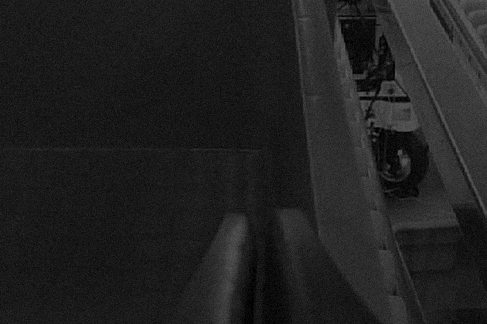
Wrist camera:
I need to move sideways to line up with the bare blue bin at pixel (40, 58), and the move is 0.139 m to the left.
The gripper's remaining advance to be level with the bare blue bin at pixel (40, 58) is 0.327 m.
